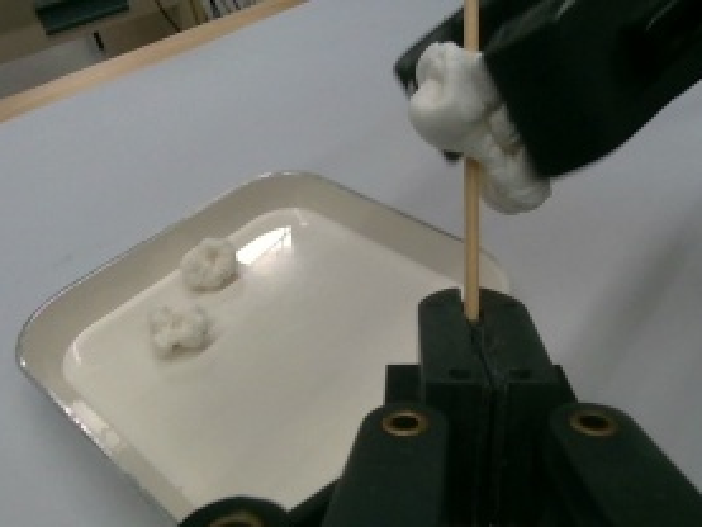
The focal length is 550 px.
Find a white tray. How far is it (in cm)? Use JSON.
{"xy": [226, 421], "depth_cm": 19.7}
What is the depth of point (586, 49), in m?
0.09
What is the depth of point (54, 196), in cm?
30.7
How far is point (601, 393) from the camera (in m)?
0.20
